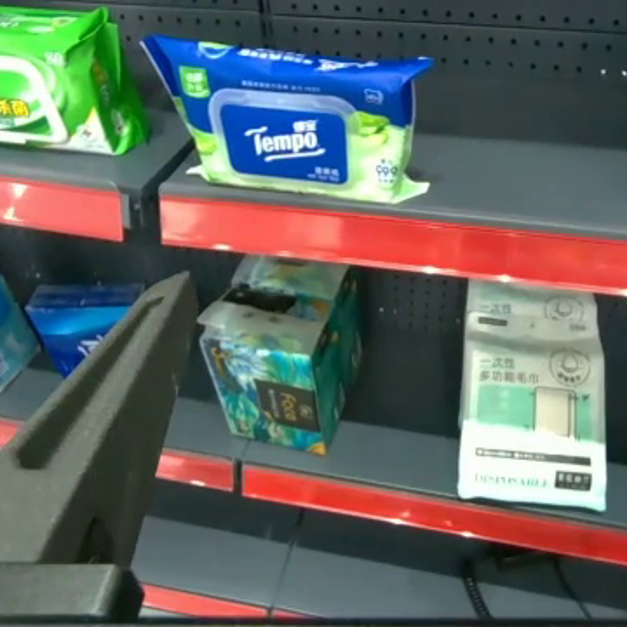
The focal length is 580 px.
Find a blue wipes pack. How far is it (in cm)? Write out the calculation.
Position in the image: (298, 119)
Endpoints: (177, 111), (412, 130)
Size in pixels = sqrt((412 - 177)**2 + (130 - 111)**2) = 236 px
Physical size ~ 17.6 cm
Distance = focal length * physical size / size in pixels = 580 * 17.6 / 236 = 43.3 cm
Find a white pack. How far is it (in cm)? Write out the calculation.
Position in the image: (535, 391)
Endpoints: (464, 393), (603, 398)
Size in pixels = sqrt((603 - 464)**2 + (398 - 393)**2) = 139 px
Physical size ~ 16.6 cm
Distance = focal length * physical size / size in pixels = 580 * 16.6 / 139 = 69.3 cm
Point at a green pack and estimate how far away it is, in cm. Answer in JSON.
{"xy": [13, 75], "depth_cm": 44.9}
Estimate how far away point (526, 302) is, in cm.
74.0
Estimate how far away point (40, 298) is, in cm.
72.2
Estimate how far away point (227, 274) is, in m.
0.787
